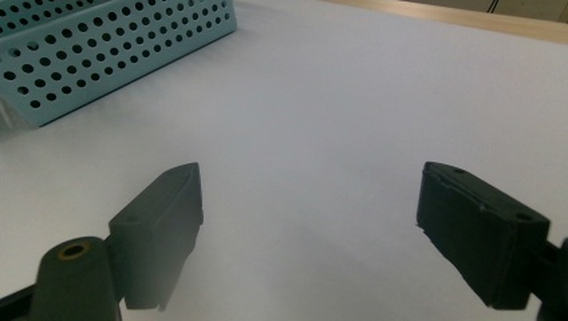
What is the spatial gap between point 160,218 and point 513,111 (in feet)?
0.87

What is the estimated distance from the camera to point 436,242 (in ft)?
0.29

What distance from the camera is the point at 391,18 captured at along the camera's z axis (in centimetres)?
36.9

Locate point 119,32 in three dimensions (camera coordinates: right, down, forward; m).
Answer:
(-0.172, -0.134, 0.304)

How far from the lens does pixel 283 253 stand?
0.555 ft

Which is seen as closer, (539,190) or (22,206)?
(539,190)

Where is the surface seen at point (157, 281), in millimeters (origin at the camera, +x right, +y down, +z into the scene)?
(-29, 28, 67)

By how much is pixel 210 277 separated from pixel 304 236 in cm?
5.9

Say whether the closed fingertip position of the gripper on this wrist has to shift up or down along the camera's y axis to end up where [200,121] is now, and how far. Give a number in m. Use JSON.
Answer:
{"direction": "up", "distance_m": 0.043}

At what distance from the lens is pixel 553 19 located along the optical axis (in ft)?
3.54

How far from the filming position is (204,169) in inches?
8.93

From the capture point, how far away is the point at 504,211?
0.218ft

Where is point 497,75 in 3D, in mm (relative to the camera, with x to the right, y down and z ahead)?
(190, -75, 256)

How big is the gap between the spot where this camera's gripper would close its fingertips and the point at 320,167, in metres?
0.10

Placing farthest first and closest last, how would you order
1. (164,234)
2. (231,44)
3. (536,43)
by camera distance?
(231,44)
(536,43)
(164,234)

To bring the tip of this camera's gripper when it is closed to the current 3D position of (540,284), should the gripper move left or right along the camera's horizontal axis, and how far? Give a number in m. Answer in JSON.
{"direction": "right", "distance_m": 0.047}

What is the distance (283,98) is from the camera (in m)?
0.28

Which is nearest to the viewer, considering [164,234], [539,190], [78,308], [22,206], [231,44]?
[78,308]

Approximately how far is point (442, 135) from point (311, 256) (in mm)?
134

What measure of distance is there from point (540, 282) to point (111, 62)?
0.37 metres

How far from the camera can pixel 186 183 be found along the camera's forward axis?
0.280 feet

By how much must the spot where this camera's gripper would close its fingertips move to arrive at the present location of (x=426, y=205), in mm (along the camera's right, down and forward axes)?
(36, 8, -21)

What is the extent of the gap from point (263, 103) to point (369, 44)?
5.79 inches

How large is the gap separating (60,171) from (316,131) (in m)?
0.22

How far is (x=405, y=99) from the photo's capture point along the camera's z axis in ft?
0.82

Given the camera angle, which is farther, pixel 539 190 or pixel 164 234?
pixel 539 190

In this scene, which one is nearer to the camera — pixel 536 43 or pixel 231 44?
pixel 536 43
